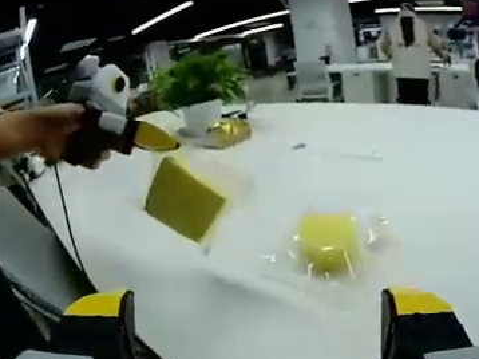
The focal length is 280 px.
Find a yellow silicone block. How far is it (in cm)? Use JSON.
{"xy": [181, 201], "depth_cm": 29.8}
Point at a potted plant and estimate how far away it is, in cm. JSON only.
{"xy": [202, 81], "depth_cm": 94.2}
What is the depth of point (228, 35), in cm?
533.8
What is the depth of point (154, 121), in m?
1.623
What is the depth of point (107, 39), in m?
4.553
